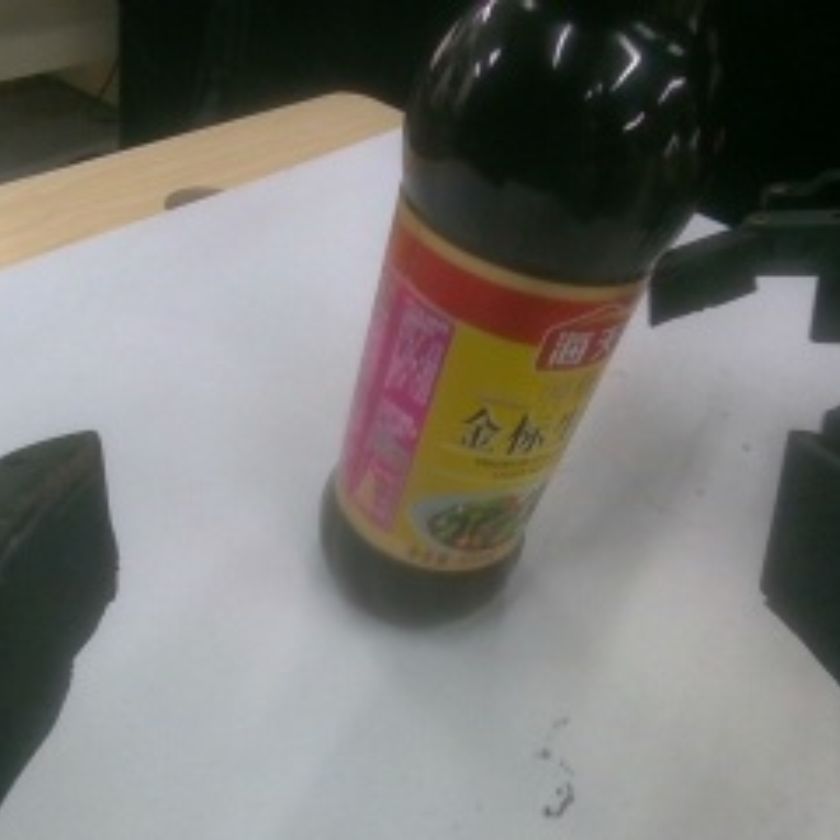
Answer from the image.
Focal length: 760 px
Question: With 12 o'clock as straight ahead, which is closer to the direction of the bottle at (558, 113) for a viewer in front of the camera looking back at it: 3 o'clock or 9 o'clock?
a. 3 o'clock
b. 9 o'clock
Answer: b

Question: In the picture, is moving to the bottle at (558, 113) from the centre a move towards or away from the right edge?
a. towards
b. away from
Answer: a

